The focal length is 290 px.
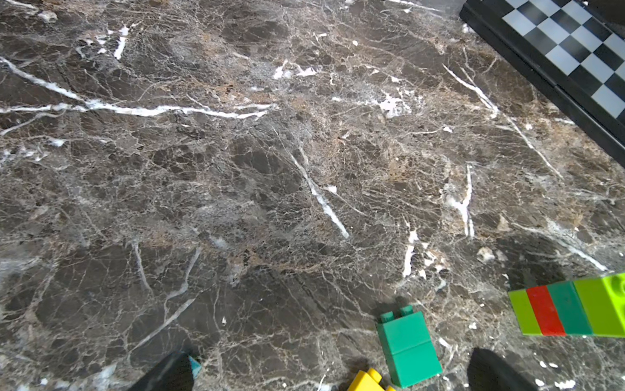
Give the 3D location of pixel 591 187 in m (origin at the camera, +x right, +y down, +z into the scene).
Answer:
(0.292, -0.008, 0.286)

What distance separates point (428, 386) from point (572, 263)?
0.580 ft

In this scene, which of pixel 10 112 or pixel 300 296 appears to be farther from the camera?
pixel 10 112

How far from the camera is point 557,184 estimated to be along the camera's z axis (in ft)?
0.928

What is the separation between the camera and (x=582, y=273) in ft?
0.812

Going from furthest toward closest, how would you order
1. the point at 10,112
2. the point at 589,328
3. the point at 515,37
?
1. the point at 515,37
2. the point at 10,112
3. the point at 589,328

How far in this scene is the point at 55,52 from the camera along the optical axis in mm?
271

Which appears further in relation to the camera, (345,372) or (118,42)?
(118,42)

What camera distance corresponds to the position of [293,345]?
0.658 ft

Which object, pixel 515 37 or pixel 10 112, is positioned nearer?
pixel 10 112

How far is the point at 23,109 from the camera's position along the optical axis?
24.5cm

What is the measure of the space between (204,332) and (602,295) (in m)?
0.252

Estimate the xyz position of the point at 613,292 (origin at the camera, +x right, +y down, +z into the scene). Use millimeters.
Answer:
(177, 54, 160)

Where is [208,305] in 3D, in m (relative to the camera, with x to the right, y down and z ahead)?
(-0.073, 0.072, 0.204)

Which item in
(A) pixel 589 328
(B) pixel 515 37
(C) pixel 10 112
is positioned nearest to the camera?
(A) pixel 589 328

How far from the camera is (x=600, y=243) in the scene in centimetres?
26.2

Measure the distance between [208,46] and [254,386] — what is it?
0.942ft

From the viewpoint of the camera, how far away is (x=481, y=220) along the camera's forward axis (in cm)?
25.6

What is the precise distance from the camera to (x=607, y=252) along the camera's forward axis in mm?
259

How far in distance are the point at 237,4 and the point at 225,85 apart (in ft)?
0.352

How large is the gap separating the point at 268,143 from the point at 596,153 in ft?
1.177

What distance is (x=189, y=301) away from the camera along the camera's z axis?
0.669 ft

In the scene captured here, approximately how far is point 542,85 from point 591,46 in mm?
78
